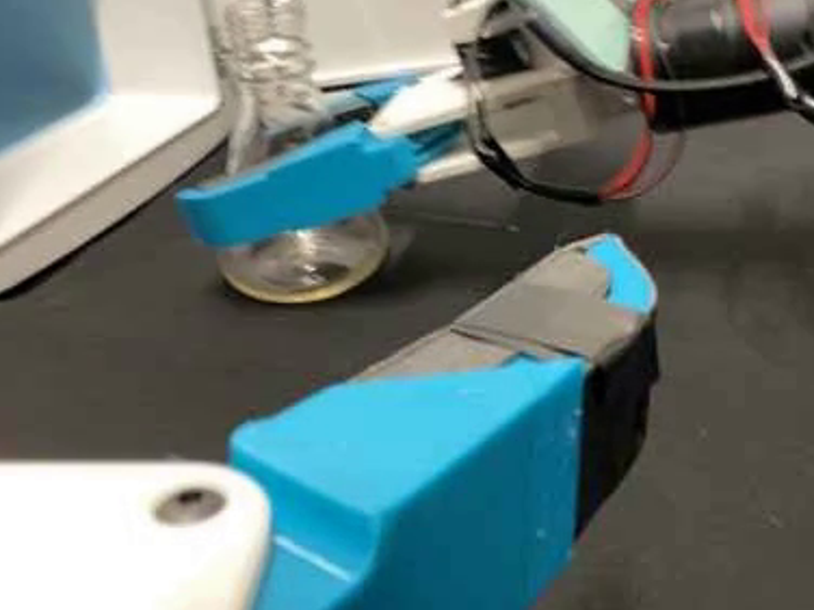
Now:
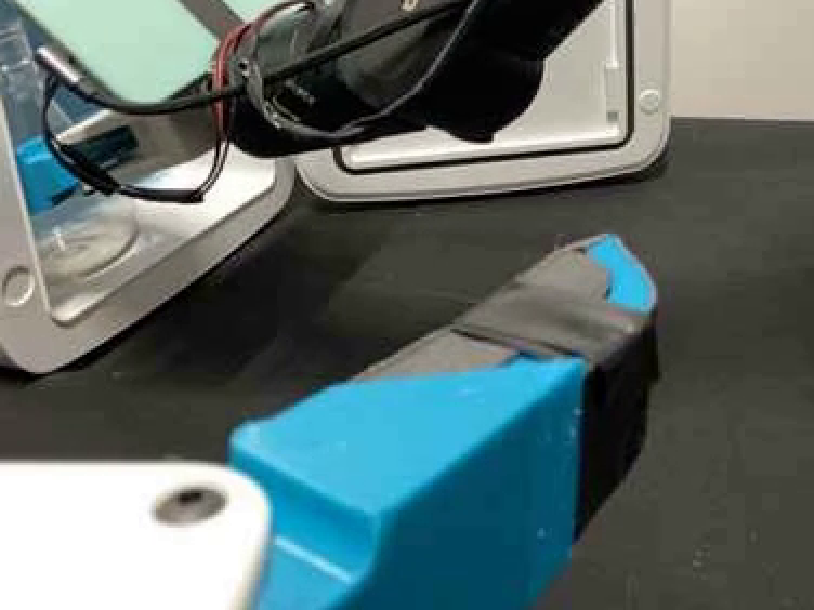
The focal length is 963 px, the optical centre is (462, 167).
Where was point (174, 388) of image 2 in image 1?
[109, 314]
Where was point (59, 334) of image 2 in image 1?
out of view
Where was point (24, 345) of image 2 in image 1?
out of view
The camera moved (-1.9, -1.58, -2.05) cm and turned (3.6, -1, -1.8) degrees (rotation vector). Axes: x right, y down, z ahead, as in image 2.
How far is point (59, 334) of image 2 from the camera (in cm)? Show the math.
Same point in image 1: out of view, so can't triangulate
Depth by eye: about 48.3 cm
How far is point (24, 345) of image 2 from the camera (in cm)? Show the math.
Same point in image 1: out of view, so can't triangulate
Depth by eye: about 46.6 cm
